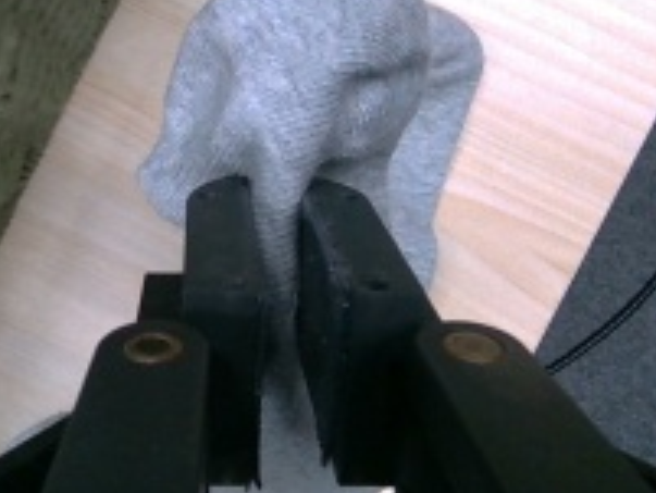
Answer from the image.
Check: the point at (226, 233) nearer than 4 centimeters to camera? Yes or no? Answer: no
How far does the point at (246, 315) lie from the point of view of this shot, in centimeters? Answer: 8.0 centimeters
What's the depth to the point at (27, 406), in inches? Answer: 9.5 inches
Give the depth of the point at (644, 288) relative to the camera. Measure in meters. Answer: 0.989 meters
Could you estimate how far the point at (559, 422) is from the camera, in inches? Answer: 2.6 inches
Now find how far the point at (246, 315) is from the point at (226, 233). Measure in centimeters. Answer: 1.6 centimeters
